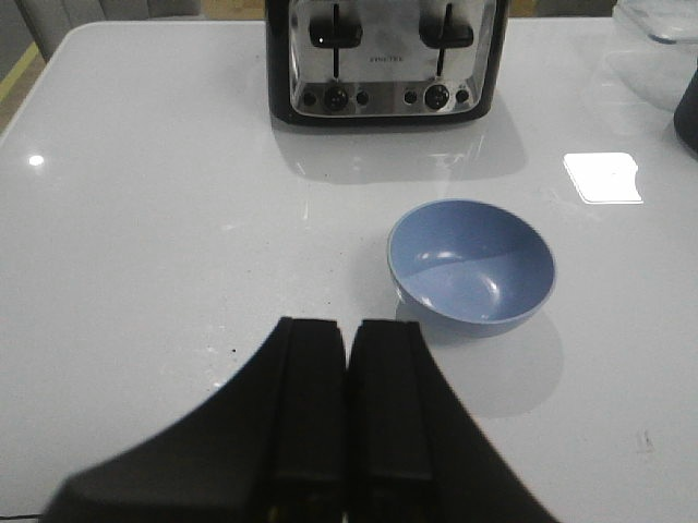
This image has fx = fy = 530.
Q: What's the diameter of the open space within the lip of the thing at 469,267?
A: 0.13 m.
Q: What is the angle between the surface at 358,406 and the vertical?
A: 21 deg.
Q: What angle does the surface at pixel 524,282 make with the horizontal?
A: 62 deg.
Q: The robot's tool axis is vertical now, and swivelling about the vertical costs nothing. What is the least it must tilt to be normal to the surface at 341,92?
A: 64 deg.
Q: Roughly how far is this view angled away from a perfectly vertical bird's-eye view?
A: 41 deg.
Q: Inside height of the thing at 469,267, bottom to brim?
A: 0.05 m.
